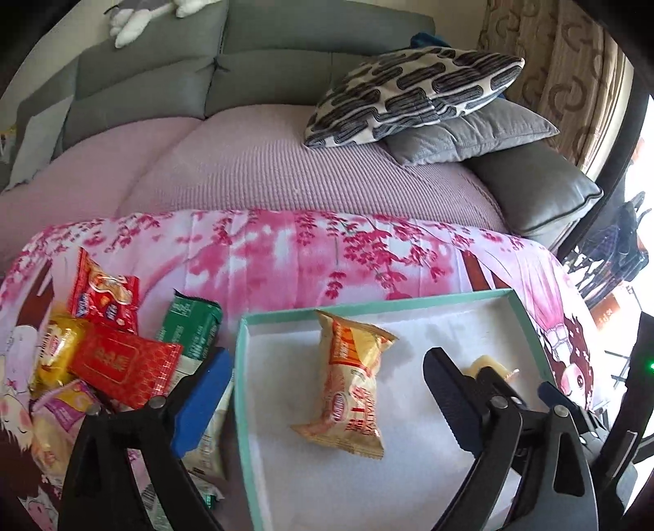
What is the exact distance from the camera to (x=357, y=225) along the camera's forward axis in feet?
0.96

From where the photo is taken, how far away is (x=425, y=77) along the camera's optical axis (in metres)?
0.28

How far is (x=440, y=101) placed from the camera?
0.974ft

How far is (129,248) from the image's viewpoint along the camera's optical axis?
0.23m

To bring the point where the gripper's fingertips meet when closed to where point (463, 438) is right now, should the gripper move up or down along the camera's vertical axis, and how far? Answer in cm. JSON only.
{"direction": "down", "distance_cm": 2.0}

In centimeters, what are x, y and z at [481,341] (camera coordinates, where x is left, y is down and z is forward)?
(-16.2, 6.2, 22.0)

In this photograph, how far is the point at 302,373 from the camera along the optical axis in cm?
18.5

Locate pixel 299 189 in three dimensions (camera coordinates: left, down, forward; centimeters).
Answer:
(3.7, -13.1, 33.8)

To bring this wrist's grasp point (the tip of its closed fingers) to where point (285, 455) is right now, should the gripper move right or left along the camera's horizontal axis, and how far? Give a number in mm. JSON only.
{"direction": "left", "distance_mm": 28}

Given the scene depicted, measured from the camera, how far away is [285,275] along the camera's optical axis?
0.786 ft

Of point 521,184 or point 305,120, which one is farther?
point 305,120

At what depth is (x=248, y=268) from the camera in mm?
240

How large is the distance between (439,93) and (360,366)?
405 mm

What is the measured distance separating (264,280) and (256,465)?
0.16 m

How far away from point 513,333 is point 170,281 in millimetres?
375

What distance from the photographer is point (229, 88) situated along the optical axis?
0.58m

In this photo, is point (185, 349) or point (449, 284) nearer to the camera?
point (185, 349)

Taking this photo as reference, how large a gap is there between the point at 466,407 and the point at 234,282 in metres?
0.21

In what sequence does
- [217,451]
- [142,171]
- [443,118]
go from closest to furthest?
[217,451] < [443,118] < [142,171]

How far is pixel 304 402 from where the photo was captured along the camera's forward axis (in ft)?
0.56

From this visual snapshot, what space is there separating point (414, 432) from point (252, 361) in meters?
0.14

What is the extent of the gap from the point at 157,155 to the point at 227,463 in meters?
0.64

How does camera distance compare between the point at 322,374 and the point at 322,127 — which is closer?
the point at 322,374

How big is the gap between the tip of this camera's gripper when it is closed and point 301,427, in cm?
5.7

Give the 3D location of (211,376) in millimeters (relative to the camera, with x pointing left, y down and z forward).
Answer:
(46, 38, 89)

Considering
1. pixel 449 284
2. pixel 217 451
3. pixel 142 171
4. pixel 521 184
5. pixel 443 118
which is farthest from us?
pixel 142 171

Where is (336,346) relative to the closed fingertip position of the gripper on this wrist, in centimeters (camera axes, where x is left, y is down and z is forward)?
(-0.7, 0.8, 3.0)
